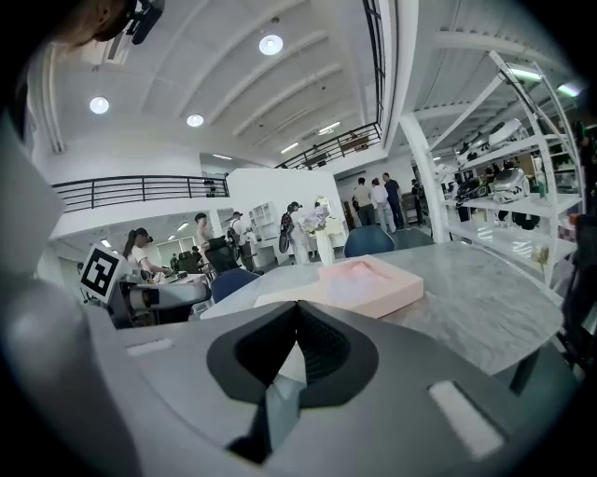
Operator: From the camera, how far is the box at (368, 279)?
(1) 0.3m
(2) 0.1m
(3) 0.4m
(4) 0.2m
Robot: 3
Operator: Estimate the distance between the camera and the point at (318, 136).
(1) 6.7m
(2) 10.2m
Robot: 1
Operator: What distance separates the point at (282, 295) from the camera?
(1) 1.2m
(2) 0.6m
(3) 0.3m
Robot: 2
Operator: Please tell me the depth of the point at (245, 194) as seen from the camera.
(1) 9.4m
(2) 4.7m
(3) 18.8m
Robot: 2
Operator: How far are the point at (282, 295) and the box at (368, 279) from each other?
(1) 0.3m
(2) 0.5m
Robot: 1
Operator: depth check: the point at (281, 119) beyond the point at (286, 176)?
(1) No
(2) Yes
Robot: 2
Operator: What distance separates the point at (277, 125) from the camera?
(1) 3.8m
(2) 5.7m
Robot: 2
Operator: Under 11m from the camera, the point at (353, 107)?
(1) Yes
(2) No
Robot: 1
